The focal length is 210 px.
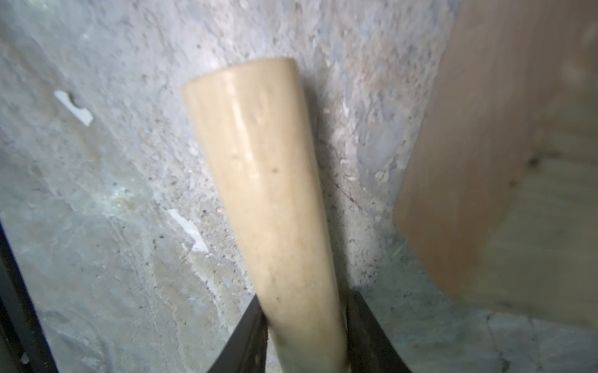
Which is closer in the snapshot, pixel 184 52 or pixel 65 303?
pixel 184 52

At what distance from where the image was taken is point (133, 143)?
81 mm

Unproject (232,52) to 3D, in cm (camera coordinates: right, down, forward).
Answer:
(-2.4, -4.1, 6.9)

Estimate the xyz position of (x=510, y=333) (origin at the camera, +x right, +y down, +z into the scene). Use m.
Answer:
(0.097, 0.066, 0.098)

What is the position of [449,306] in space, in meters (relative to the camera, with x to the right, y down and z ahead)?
(0.065, 0.051, 0.095)

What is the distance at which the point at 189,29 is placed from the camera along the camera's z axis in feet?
0.222

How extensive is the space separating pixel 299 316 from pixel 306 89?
2.73 inches

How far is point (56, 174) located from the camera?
0.087 m

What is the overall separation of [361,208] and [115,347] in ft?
0.514

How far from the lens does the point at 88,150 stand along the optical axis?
0.083m

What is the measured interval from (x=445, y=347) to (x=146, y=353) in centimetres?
16.2

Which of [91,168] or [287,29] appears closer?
[287,29]

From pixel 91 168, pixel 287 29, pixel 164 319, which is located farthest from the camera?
pixel 164 319

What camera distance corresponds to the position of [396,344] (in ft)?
0.343

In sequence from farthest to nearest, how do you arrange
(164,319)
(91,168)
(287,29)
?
(164,319)
(91,168)
(287,29)

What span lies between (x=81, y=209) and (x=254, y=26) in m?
0.104

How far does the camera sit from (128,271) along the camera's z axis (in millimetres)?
102

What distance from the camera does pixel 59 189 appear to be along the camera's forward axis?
0.294ft

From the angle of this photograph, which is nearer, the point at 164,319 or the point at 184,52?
the point at 184,52

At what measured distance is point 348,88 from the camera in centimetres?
6.9

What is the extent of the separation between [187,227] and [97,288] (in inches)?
2.53

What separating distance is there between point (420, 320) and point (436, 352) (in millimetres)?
23

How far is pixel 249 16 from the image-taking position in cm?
6.5
